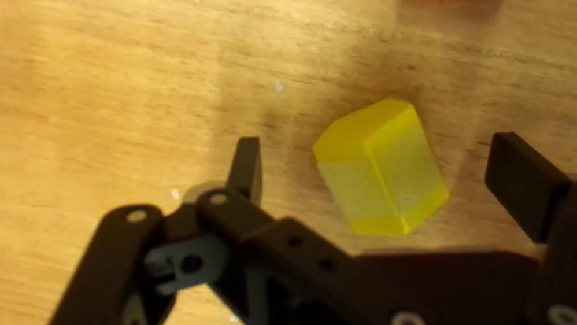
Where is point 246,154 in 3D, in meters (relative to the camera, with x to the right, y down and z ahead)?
(-0.014, -0.003, 0.142)

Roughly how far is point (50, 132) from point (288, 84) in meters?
0.11

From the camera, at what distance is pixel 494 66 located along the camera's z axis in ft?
0.53

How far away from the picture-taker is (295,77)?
17.2 centimetres

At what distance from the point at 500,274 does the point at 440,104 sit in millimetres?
97

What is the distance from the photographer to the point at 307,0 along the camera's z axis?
164 millimetres

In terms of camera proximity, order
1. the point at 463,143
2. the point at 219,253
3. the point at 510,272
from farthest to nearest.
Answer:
the point at 463,143
the point at 219,253
the point at 510,272

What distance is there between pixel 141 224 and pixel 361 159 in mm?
72

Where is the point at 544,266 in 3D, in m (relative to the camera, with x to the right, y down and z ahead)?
(0.048, 0.020, 0.078)

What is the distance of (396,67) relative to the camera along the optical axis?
166mm

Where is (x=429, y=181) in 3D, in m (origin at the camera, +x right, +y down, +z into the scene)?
(0.051, 0.007, 0.151)

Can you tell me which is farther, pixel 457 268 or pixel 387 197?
pixel 387 197

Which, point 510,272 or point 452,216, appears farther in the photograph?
point 452,216

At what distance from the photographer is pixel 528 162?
127 mm

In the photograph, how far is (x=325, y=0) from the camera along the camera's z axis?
0.16 meters

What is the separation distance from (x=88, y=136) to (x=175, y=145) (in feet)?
0.14

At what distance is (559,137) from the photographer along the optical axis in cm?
16.3

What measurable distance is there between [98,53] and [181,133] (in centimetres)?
4.8

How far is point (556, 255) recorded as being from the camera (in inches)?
3.18

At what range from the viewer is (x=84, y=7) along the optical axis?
0.18m

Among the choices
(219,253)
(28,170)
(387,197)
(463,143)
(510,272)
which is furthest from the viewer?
(28,170)

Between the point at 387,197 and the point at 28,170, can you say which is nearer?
the point at 387,197

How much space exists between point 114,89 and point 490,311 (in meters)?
0.17
